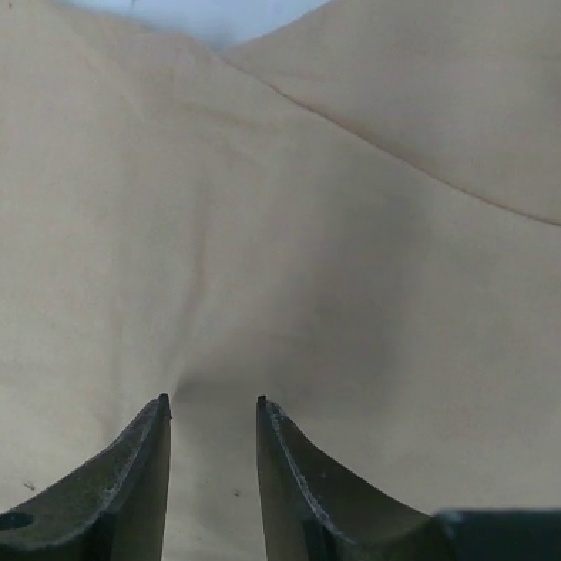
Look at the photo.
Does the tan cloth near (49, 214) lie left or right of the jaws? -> Hmm, left.
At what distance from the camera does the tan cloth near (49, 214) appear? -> About 15.7 centimetres.
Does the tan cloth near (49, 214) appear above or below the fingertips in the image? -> In the image, the tan cloth near (49, 214) is above the fingertips.
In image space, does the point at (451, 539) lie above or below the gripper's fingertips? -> In the picture, the point at (451, 539) is below the gripper's fingertips.
